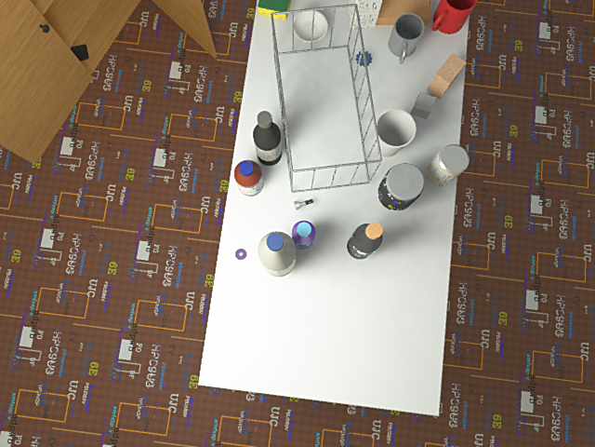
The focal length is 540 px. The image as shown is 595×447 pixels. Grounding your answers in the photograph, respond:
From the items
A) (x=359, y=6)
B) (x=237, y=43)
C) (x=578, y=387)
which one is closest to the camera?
(x=359, y=6)

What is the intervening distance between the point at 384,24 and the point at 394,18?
0.114 ft

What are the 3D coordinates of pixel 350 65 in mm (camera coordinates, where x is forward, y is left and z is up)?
(1320, -129, 387)

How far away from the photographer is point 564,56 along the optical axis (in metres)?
2.273

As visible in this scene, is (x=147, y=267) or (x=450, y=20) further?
(x=147, y=267)

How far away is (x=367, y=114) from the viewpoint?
1.303 m

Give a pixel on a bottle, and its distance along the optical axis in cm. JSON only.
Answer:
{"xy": [277, 253], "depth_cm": 98.8}

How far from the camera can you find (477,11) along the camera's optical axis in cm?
230.6

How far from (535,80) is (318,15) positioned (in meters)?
1.324

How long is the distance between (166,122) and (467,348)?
1491 millimetres

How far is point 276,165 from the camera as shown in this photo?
1.278 m

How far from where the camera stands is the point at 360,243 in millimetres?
1089

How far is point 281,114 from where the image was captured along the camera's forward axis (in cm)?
129.7

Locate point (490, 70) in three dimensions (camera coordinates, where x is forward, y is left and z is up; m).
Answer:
(2.259, -0.811, 0.643)

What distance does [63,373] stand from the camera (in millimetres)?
2026

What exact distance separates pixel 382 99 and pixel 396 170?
0.242m

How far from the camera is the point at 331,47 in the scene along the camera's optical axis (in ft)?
4.355
